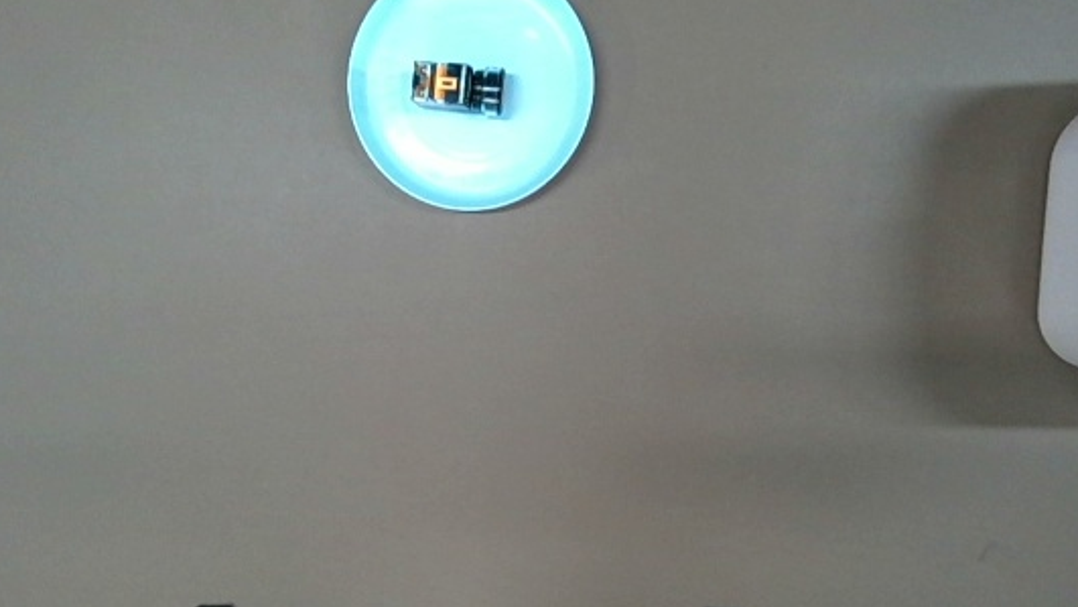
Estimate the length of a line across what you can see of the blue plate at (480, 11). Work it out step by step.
True size ≈ 18.4 cm
Opposite edges: (348, 83), (593, 83)
Apparent size = 593 - 348 = 245 px
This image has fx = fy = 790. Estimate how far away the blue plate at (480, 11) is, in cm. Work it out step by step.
Depth = focal length × true size / apparent size = 790 × 18.4 / 245 = 59.3 cm
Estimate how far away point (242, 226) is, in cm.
63.0
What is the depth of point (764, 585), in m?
0.64
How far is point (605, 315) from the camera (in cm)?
61.9
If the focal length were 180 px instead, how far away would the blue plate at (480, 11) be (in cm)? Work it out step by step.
Depth = focal length × true size / apparent size = 180 × 18.4 / 245 = 13.5 cm
